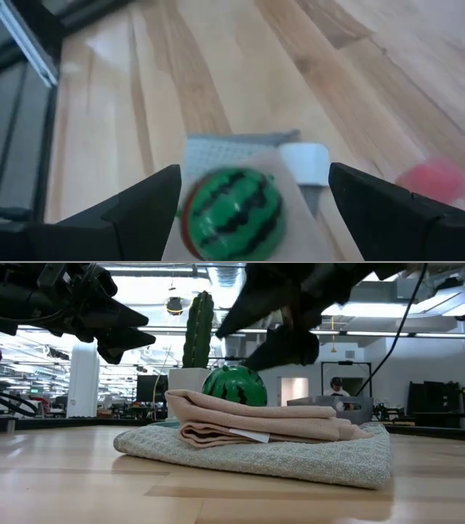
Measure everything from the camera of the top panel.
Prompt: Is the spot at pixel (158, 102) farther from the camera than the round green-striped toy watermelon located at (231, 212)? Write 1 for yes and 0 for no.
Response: 1

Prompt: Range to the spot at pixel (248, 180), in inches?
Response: 5.2 in

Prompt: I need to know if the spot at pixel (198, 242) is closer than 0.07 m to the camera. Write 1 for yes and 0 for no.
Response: 0

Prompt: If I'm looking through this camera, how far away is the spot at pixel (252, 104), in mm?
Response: 243 mm

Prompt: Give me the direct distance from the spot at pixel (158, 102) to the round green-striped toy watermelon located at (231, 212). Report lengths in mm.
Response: 202 mm

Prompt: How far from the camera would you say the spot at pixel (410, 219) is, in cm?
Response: 6.3 cm

